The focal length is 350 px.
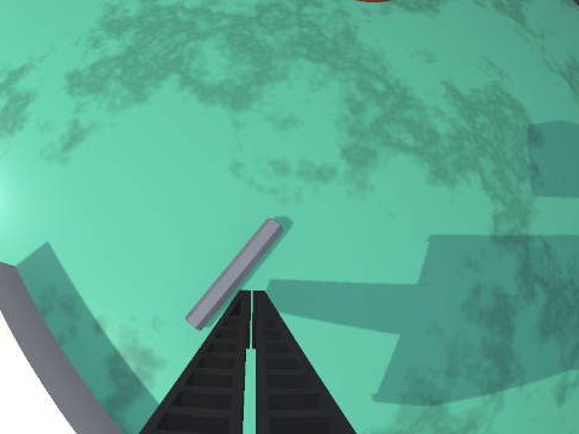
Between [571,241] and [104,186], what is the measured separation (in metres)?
0.281

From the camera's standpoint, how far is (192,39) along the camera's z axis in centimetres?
19.0

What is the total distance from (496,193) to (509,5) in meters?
0.217

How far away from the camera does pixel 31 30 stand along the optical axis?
0.186m

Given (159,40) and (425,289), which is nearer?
(425,289)

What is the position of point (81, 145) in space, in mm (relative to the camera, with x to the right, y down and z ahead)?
(-112, -39, 163)

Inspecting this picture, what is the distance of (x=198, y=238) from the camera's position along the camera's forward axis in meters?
0.156

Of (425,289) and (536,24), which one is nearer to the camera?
(425,289)

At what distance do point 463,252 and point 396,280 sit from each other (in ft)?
0.140

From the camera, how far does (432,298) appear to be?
0.521ft

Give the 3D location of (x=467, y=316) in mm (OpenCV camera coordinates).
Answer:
(91, 50, 158)

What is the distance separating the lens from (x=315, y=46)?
0.196m

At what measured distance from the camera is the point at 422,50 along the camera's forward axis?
20.6 centimetres

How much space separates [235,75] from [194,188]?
0.071 metres

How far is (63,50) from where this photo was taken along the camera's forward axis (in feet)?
0.596

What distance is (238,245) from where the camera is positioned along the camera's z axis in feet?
0.515

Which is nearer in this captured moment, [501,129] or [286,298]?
[286,298]

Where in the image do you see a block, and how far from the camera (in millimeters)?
[9,357], 100 millimeters
